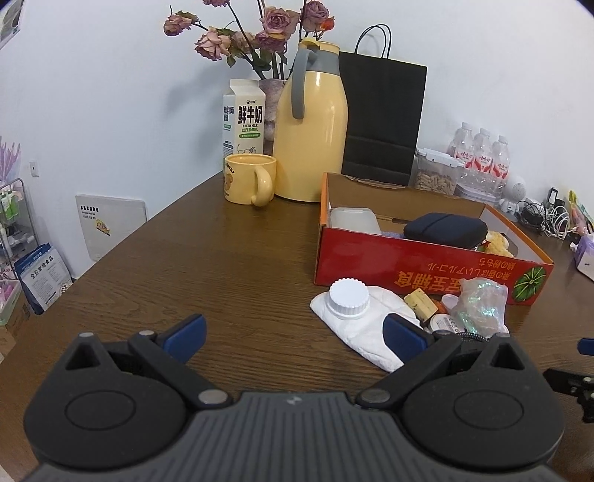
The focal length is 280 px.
Compare the depth of pixel (108, 336) and pixel (149, 192). Which is farther?
[A] pixel (149, 192) [B] pixel (108, 336)
Answer:
[A]
What's the camera depth reading for pixel (525, 273)?
[A] 25.6 cm [B] 8.9 cm [C] 18.0 cm [D] 12.6 cm
Answer:
[A]
Pixel (149, 192) and pixel (108, 336): distance?
[A] 43.4 cm [B] 78.1 cm
Answer:
[B]
how far pixel (412, 233) from pixel (184, 69)
[A] 75.5 cm [B] 164.4 cm
Answer:
[A]
Let me know the depth of pixel (412, 233).
[A] 36.9 cm [B] 77.6 cm
Answer:
[A]
